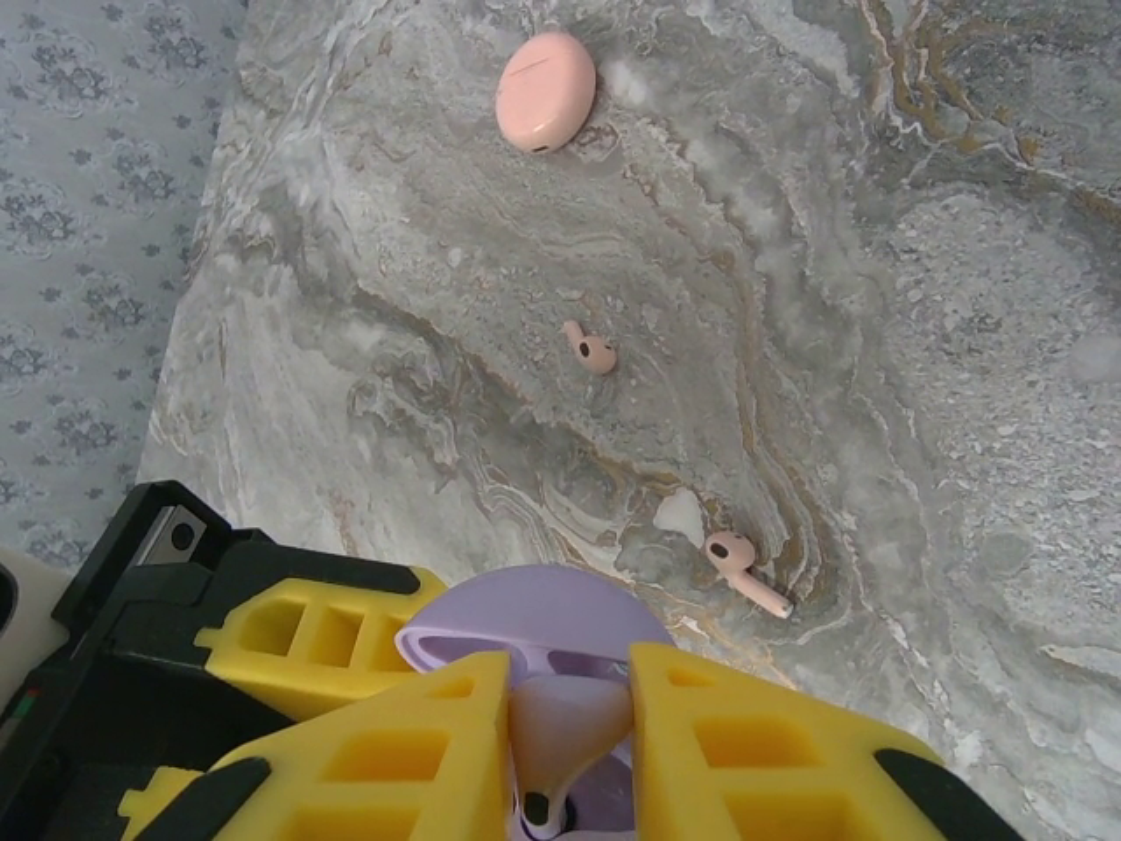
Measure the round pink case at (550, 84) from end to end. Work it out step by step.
True size: about 4.8 cm
Edge pixels: (518, 147), (573, 39)
Apparent size = sqrt((573 - 518)^2 + (147 - 39)^2) = 121 px
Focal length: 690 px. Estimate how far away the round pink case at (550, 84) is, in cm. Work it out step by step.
Depth = focal length * true size / apparent size = 690 * 4.8 / 121 = 27.4 cm
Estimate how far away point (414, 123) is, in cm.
37.9
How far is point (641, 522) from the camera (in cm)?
25.2
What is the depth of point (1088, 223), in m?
0.17
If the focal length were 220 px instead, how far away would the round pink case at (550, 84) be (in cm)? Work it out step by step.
Depth = focal length * true size / apparent size = 220 * 4.8 / 121 = 8.7 cm
